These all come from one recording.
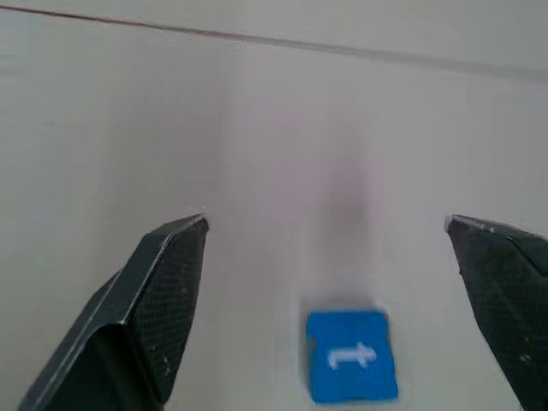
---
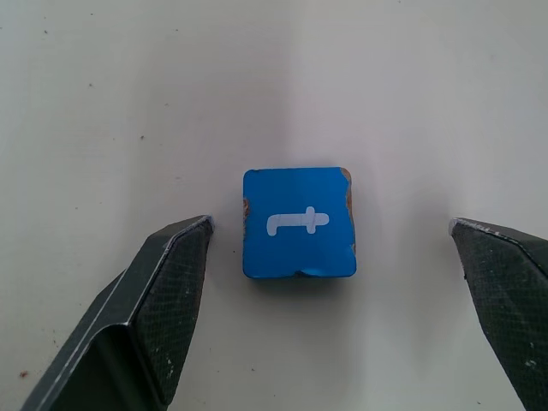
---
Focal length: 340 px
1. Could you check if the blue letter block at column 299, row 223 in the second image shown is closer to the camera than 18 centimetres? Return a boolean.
True
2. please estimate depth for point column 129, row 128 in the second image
11.5 centimetres
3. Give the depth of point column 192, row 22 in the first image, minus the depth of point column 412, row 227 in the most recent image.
5.4 centimetres
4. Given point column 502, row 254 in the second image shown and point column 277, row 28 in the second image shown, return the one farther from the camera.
Point column 277, row 28 in the second image shown
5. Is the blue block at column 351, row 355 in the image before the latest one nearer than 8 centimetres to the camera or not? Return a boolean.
False
